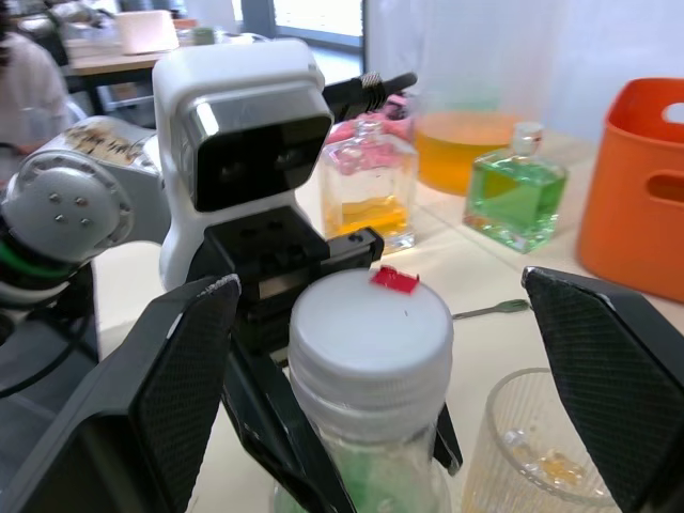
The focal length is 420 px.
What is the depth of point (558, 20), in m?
0.476
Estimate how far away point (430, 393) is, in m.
0.091
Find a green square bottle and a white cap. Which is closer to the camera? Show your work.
Green square bottle: at (516, 186), depth ≈ 42.8 cm
White cap: at (369, 357), depth ≈ 8.7 cm
Comparison: 8.7 < 42.8
Closer to the camera: white cap
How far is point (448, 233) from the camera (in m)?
0.488
